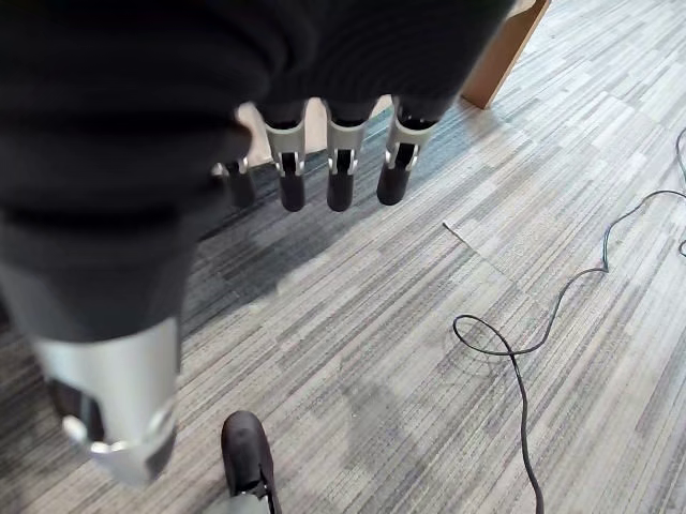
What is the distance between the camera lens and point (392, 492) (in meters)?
0.53

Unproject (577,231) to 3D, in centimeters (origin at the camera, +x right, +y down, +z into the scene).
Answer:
(58.5, -10.8, 81.6)

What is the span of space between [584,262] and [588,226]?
119mm

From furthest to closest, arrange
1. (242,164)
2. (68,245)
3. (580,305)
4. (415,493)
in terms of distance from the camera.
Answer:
(580,305)
(415,493)
(242,164)
(68,245)

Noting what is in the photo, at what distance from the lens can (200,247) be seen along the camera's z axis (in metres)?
0.69

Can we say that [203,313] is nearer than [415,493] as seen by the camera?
No

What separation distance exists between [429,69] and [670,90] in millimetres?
1742

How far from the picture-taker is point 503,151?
927mm

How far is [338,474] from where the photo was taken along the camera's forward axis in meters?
0.53

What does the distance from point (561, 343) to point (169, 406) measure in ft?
2.51

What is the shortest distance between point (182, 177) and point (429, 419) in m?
0.61

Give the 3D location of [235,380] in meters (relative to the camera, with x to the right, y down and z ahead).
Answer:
(-0.172, 0.180, 0.578)

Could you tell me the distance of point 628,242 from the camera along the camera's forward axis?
814 millimetres

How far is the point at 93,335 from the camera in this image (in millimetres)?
74

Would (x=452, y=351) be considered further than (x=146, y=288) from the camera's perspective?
Yes

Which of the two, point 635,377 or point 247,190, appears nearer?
point 247,190

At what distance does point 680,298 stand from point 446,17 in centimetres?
102.3

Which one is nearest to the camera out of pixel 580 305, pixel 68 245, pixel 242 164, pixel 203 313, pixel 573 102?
pixel 68 245

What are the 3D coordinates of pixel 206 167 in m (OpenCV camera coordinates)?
(-0.026, -0.022, 0.068)

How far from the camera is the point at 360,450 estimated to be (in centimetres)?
55.0

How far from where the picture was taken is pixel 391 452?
1.820ft

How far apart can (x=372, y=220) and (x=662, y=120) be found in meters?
1.10

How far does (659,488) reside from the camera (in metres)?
0.56
